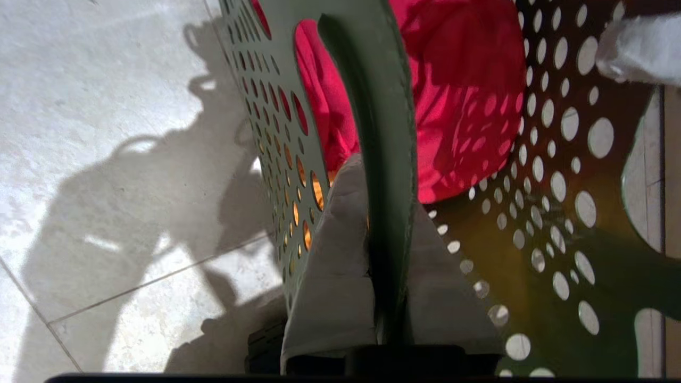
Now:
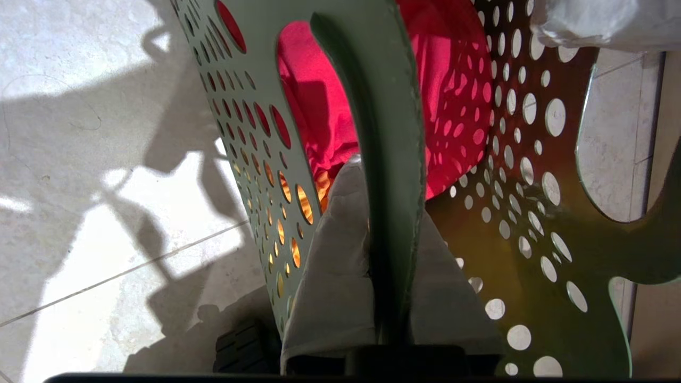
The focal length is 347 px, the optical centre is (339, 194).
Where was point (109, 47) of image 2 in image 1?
[176, 87]
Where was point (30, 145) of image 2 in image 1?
[112, 163]
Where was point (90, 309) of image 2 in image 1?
[144, 304]
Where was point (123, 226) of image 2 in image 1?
[175, 232]
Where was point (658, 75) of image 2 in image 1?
[658, 102]
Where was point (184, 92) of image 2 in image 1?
[230, 121]
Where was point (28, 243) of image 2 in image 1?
[102, 243]
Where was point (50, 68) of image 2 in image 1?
[132, 104]
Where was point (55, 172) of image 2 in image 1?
[127, 185]
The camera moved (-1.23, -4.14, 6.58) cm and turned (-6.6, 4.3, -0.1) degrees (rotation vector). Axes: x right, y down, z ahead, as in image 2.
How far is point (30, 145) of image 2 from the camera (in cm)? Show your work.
In image 1: (112, 163)
Lens distortion: small
With the camera's turn undone = (112, 163) rotated by (6.6, -4.3, 0.1) degrees = (68, 119)
Shift in x = 68 - 30 = 38 px
Pixels from centre = 68 - 339 = -271 px
Depth = (focal length · move right - pixels from centre · move ahead) / shift = (347 · (-1.23) - (-271) · 6.58) / 38 = (-426.81 - (-1783.18)) / 38 = 1356.37 / 38 = 35.7 cm
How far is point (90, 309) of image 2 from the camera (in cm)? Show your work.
In image 1: (144, 304)
Lens distortion: small
With the camera's turn undone = (144, 304) rotated by (6.6, -4.3, 0.1) degrees = (115, 265)
Shift in y = 265 - 309 = -44 px
Pixels from centre = 265 - 194 = 71 px
Depth = (focal length · move down - pixels from centre · move ahead) / shift = (347 · (-4.14) - 71 · 6.58) / (-44) = (-1436.58 - 467.18) / (-44) = -1903.76 / (-44) = 43.3 cm
